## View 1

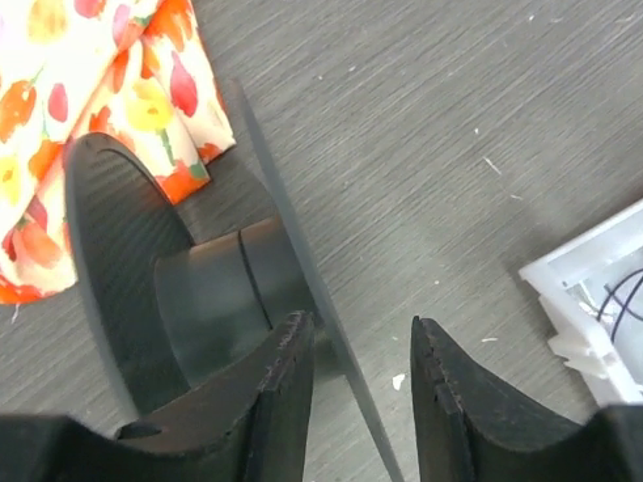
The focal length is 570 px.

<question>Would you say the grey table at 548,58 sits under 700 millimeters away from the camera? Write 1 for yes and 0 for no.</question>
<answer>1</answer>
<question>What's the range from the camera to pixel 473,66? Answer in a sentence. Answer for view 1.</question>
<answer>Its depth is about 373 millimeters.</answer>
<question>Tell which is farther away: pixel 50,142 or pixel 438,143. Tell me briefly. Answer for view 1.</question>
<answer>Pixel 438,143, I'd say.</answer>
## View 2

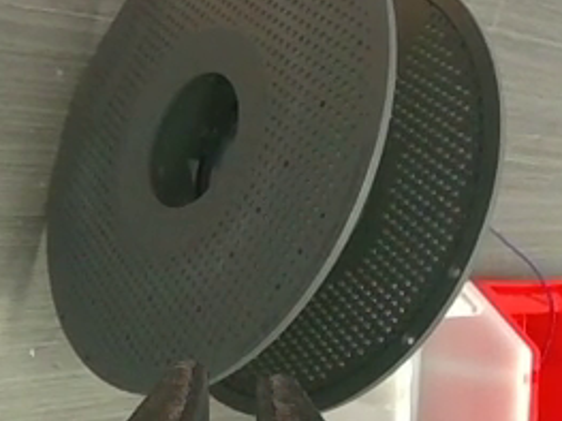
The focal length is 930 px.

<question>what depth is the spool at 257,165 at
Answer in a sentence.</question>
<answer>Its depth is about 323 millimeters.</answer>
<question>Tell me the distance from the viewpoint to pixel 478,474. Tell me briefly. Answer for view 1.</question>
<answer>60 millimeters.</answer>
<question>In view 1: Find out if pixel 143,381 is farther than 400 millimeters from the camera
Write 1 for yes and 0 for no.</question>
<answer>0</answer>
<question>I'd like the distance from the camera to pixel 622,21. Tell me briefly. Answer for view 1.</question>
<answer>Estimated at 374 millimeters.</answer>
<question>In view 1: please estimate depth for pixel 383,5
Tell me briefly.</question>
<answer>About 376 millimeters.</answer>
